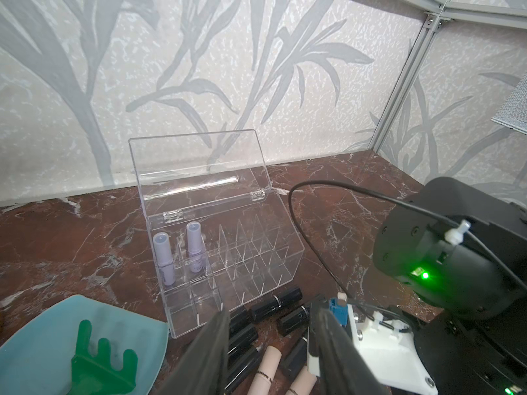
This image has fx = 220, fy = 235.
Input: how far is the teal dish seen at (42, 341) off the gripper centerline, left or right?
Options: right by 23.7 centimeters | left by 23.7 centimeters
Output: left by 23.7 centimeters
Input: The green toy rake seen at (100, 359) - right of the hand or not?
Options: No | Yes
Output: No
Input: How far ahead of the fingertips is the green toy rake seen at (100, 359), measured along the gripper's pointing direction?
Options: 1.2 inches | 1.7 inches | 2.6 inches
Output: 2.6 inches
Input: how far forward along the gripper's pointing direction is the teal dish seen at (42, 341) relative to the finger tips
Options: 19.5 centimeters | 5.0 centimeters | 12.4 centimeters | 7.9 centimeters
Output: 7.9 centimeters
